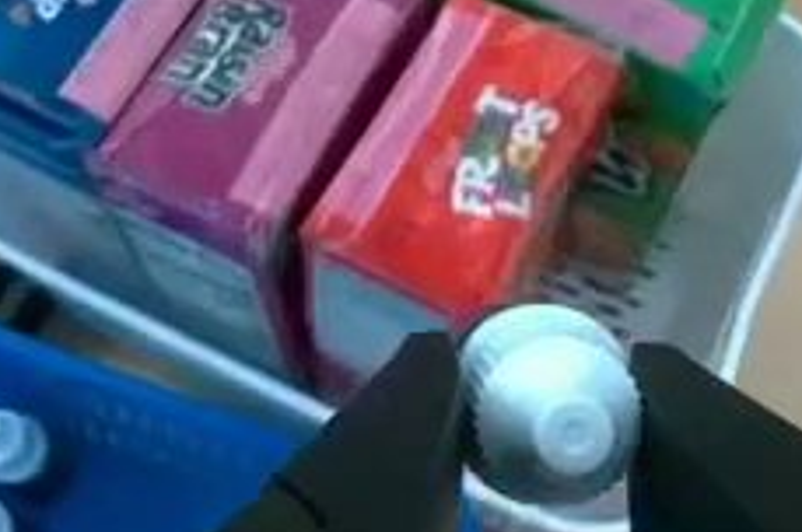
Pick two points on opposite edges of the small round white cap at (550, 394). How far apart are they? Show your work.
Physical size ~ 1.8 cm
Edge pixels: (542, 306), (562, 505)
Size in the image = sqrt((562 - 542)**2 + (505 - 306)**2) = 200 px
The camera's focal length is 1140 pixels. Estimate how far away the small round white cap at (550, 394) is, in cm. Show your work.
Distance from the camera = focal length * physical size / size in the image = 1140 * 1.8 / 200 = 10.3 cm
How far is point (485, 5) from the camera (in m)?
0.244
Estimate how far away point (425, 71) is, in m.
0.236
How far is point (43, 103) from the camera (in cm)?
23.3
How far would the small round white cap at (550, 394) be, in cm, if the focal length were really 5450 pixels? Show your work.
Distance from the camera = focal length * physical size / size in the image = 5450 * 1.8 / 200 = 49.0 cm
